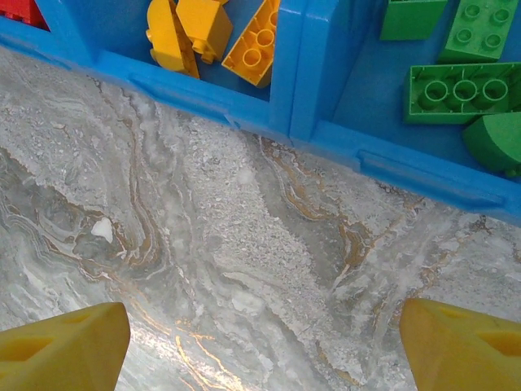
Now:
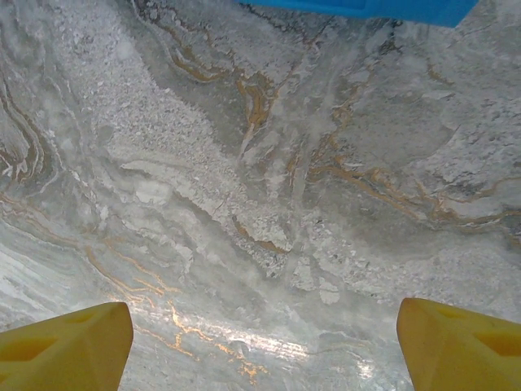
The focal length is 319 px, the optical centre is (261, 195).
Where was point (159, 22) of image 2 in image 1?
[279, 160]
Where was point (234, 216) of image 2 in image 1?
[318, 341]
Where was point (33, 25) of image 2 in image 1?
[171, 139]
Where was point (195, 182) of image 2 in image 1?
[287, 304]
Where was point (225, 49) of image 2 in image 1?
[334, 196]
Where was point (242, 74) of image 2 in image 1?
[346, 220]
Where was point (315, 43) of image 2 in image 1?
[414, 208]
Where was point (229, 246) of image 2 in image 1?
[309, 367]
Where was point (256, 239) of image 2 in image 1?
[334, 366]
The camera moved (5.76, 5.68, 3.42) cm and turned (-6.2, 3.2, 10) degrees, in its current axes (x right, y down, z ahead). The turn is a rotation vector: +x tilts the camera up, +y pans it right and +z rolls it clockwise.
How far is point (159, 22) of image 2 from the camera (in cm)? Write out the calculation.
In image 1: (279, 160)
Lens distortion: small
With the camera's turn undone = (279, 160) rotated by (6.2, -3.2, -10) degrees = (252, 124)
Shift in y = 124 − 22 = 102 px
Pixels from centre = 124 − 195 = -71 px
Depth = (focal length × move down − pixels from centre × move ahead) / shift = (319 × 5.68 − (-71) × 3.42) / 102 = (1811.92 − (-242.82)) / 102 = 2054.74 / 102 = 20.1 cm
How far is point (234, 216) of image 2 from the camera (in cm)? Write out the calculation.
In image 1: (318, 341)
Lens distortion: small
With the camera's turn undone = (318, 341) rotated by (6.2, -3.2, -10) degrees = (318, 290)
Shift in x = 318 − 234 = 84 px
Pixels from centre = 318 − 261 = 57 px
Depth = (focal length × move right − pixels from centre × move ahead) / shift = (319 × 5.76 − 57 × 3.42) / 84 = (1837.44 − 194.94) / 84 = 1642.5 / 84 = 19.6 cm
